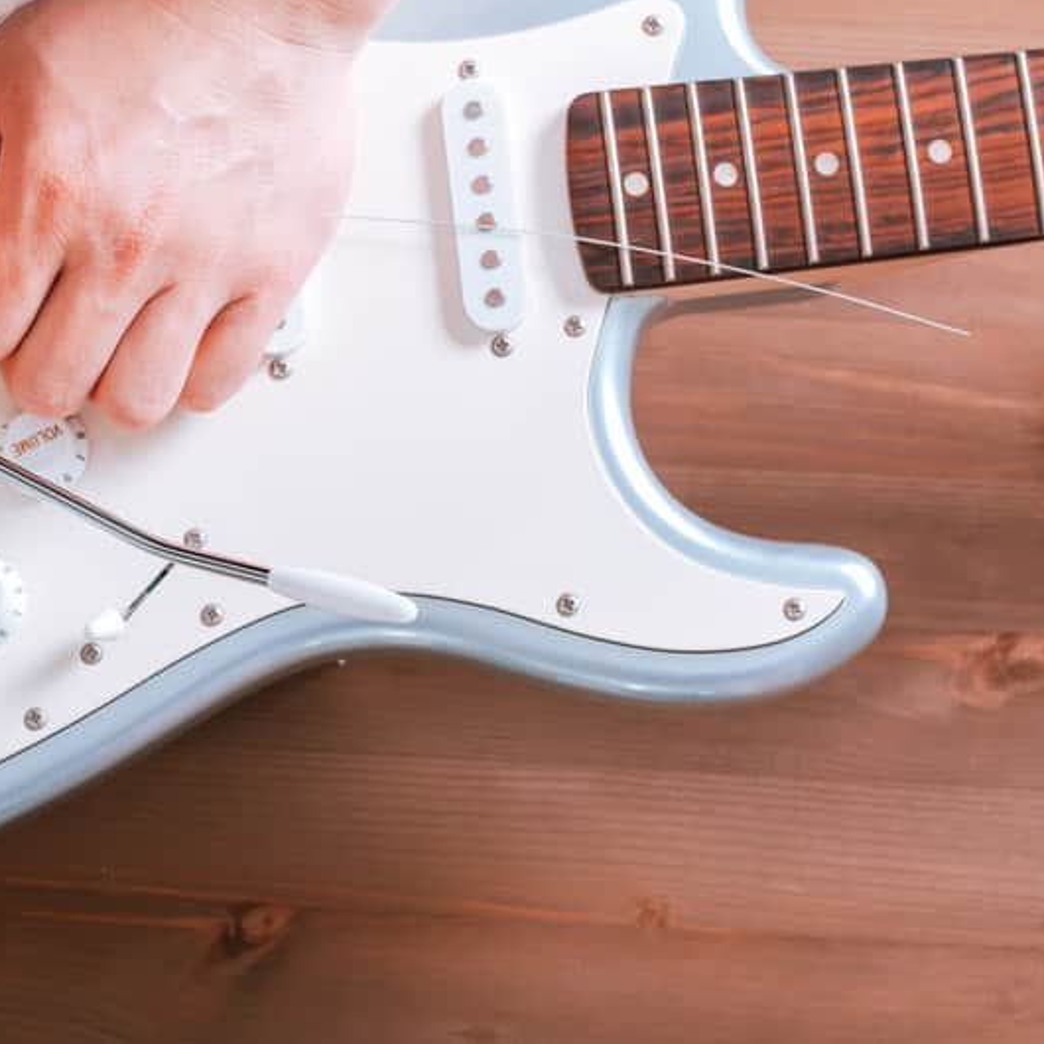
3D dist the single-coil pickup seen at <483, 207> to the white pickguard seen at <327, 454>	87mm
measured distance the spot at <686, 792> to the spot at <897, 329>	176mm
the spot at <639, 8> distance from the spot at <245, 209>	148mm
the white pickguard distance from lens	676mm
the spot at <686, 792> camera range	771mm
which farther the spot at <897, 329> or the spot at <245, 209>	the spot at <897, 329>
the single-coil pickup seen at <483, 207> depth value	685mm
